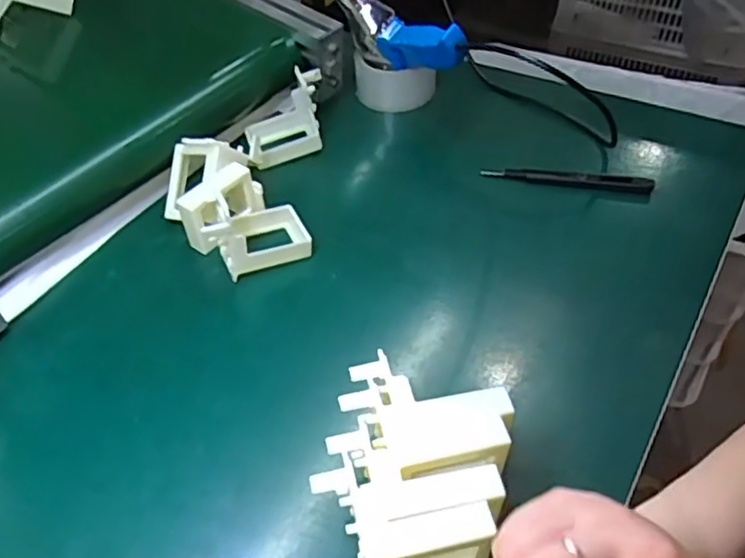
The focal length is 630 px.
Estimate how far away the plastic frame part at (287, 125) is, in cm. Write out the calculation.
Endpoints: (296, 66), (296, 159)
Real size ≈ 9.8 cm
Apparent size = 159 - 66 = 93 px
Depth = focal length · real size / apparent size = 630 · 9.8 / 93 = 66.4 cm
